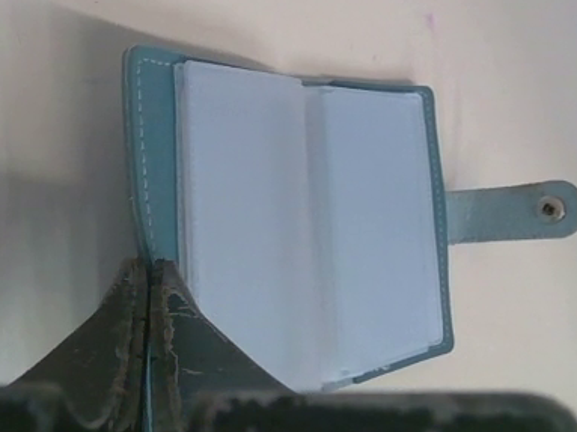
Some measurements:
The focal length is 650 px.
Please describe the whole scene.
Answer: A blue-green cover with light stitching lies open on a pale surface, showing whitish, see-through-looking sleeves inside. A strap with a metal snap sticks out to the right. Dark, scuffed gripper jaws reach in from the bottom left, over the cover's left edge.
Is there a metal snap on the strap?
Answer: Yes, there is a metal snap near the end of the strap.
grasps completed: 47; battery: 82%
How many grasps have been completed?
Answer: 47 grasps
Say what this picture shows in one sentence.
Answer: A blue-green card holder or wallet with pale plastic sleeves lies open on a light surface, with dark gripper jaws at its lower left.
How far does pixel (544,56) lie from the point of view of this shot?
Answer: 35.6 cm.
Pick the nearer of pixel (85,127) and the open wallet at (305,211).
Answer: Pixel (85,127).
